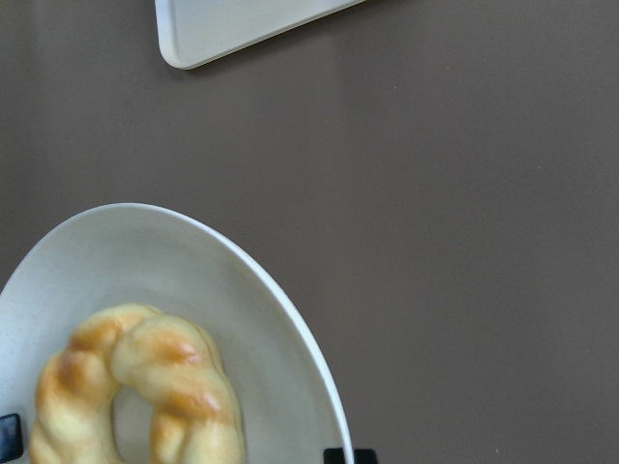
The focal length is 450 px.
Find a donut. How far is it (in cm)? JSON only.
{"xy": [138, 347], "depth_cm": 17.6}
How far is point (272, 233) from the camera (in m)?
0.394
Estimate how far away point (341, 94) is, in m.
0.378
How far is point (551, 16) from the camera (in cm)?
31.9
